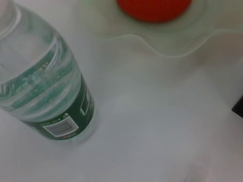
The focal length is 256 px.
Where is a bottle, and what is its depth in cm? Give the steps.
Location: (40, 84)
Edge pixels: (3, 109), (58, 32)
Size in the image = sqrt((58 - 3)^2 + (109 - 32)^2) = 95 px
Physical size: about 5.9 cm
Distance = focal length * physical size / size in the image = 256 * 5.9 / 95 = 15.9 cm
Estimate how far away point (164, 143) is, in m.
0.242
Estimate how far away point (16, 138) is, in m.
0.259
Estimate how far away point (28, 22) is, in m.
0.141
